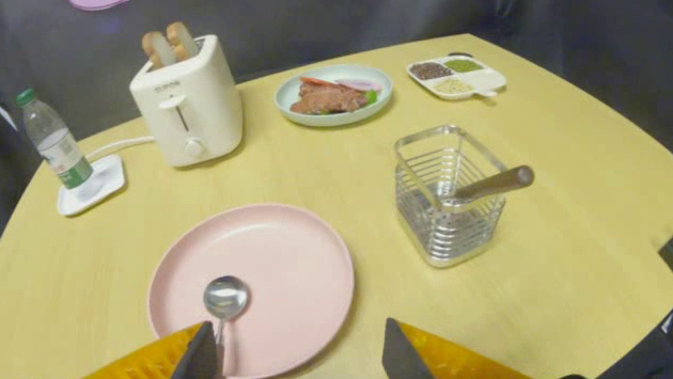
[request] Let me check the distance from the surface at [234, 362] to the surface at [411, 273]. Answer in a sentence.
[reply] The surface at [234, 362] and the surface at [411, 273] are 189 mm apart.
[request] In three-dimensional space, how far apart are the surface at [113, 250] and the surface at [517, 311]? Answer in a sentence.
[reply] The vector from the surface at [113, 250] to the surface at [517, 311] has a length of 477 mm.
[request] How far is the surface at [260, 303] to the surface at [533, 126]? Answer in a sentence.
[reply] Measured point to point, the surface at [260, 303] and the surface at [533, 126] are 476 mm apart.
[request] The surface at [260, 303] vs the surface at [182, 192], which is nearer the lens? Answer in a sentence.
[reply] Of the surface at [182, 192] and the surface at [260, 303], the one nearer the lens is the surface at [260, 303].
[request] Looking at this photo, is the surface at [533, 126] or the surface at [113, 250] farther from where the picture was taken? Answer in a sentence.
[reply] From the camera's viewpoint, the farther of the surface at [533, 126] and the surface at [113, 250] is the surface at [533, 126].
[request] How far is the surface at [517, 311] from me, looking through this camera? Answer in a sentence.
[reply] The picture puts the surface at [517, 311] at a depth of 267 mm.
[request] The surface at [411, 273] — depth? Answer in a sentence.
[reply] Measured from the camera, the surface at [411, 273] is 322 mm away.
